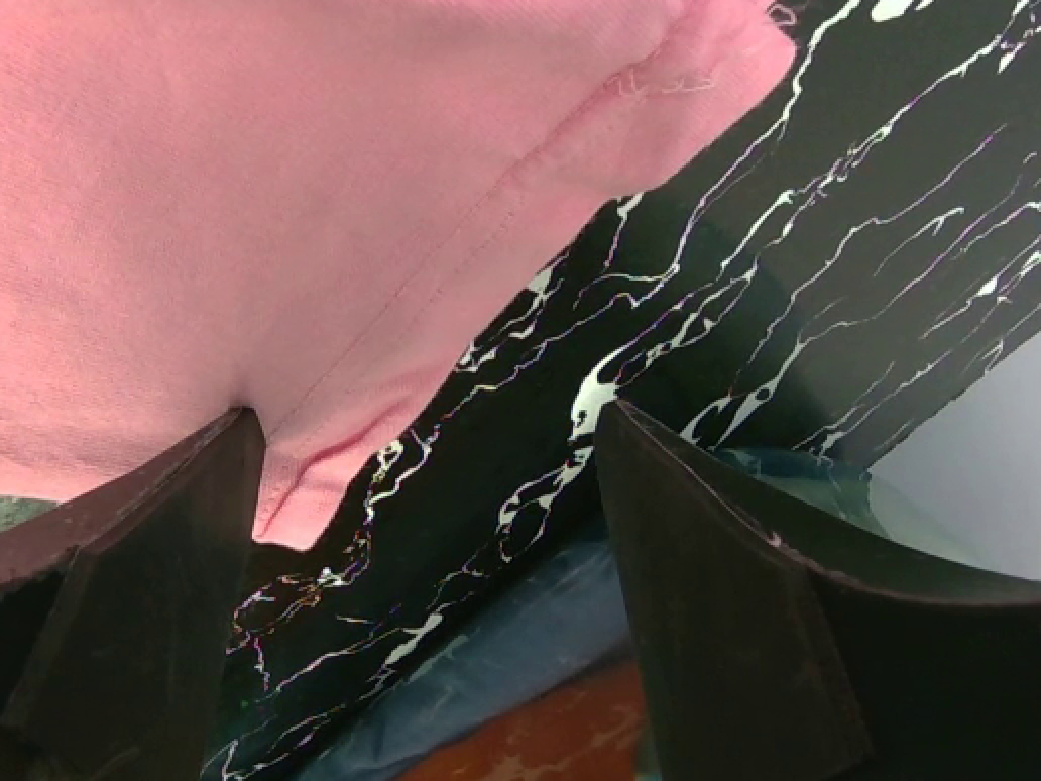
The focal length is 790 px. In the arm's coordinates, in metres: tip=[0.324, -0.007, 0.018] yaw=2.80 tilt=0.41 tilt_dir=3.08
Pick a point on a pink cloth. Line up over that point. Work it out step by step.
Pink cloth: at (174, 122)
Where the gripper would land: (408, 397)
Error right in the image ≈ -0.030 m
Error up in the image ≈ 0.066 m
Image right, in the arm's axes = (cos(yaw), sin(yaw)) = (cos(2.80), sin(2.80)) = (-0.942, 0.335)
Image up, in the arm's axes = (-sin(yaw), cos(yaw)) = (-0.335, -0.942)
Move = error right * image right + error up * image up = -0.030 * (-0.942, 0.335) + 0.066 * (-0.335, -0.942) = (0.006, -0.072) m
New position = tip + move = (0.324, -0.007) + (0.006, -0.072) = (0.330, -0.079) m
Length of the move = sqrt(0.006^2 + (-0.072)^2) = 0.072 m
Already lined up (within 0.02 m)? 0.072 >= 0.02, so no
